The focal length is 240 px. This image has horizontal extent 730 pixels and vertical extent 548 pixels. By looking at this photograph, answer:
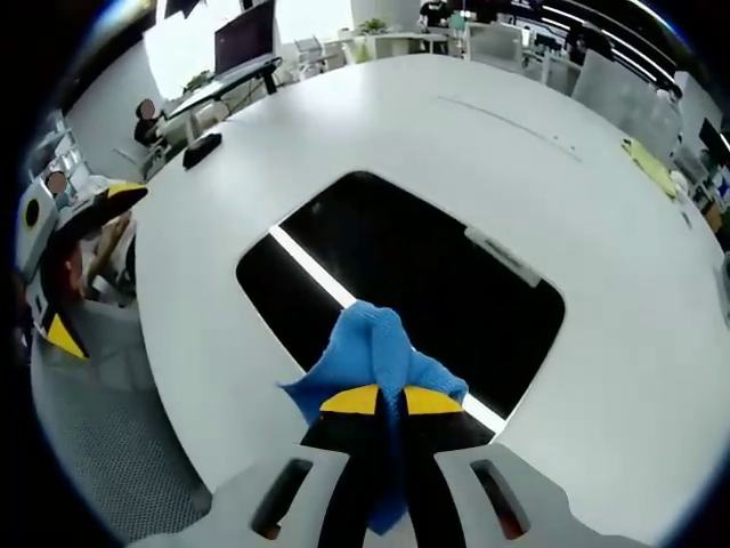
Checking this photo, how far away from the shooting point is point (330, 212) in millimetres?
199

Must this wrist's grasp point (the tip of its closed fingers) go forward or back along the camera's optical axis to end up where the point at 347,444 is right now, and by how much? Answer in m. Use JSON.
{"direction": "back", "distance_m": 0.066}

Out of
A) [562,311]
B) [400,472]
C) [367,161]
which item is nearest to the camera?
[400,472]

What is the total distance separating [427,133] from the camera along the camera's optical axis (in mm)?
268

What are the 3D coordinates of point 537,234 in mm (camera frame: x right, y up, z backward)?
(140, 39, -179)

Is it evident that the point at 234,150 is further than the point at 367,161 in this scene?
Yes

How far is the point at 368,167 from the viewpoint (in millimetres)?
236

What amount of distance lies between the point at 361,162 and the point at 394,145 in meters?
0.051

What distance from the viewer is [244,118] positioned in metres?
0.409

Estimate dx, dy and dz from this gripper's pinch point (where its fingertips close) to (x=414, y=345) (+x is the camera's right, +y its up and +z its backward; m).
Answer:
(0.009, 0.015, -0.012)

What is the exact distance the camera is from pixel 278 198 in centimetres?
22.6

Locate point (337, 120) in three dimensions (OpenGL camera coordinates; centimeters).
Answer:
(-6.7, 24.5, -31.0)

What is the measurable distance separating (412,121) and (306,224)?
22.8 cm

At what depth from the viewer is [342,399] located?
92 millimetres

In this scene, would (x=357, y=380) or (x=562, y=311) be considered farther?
(x=562, y=311)

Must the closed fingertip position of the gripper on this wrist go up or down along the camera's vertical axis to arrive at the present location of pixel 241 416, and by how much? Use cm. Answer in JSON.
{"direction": "down", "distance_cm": 4.0}

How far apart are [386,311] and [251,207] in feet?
0.647

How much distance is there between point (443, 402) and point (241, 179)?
0.323 metres

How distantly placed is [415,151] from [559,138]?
0.284 meters

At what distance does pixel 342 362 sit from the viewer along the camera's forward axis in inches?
4.65

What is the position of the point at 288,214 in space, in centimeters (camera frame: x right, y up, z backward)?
(-8.7, 6.2, -21.1)

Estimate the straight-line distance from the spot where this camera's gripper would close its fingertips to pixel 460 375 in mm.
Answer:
36

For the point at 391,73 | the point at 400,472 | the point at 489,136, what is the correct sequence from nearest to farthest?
1. the point at 400,472
2. the point at 489,136
3. the point at 391,73

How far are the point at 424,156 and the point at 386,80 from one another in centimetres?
38.0

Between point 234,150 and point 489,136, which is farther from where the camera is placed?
point 234,150

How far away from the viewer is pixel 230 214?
0.225 m

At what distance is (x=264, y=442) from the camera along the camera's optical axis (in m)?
0.119
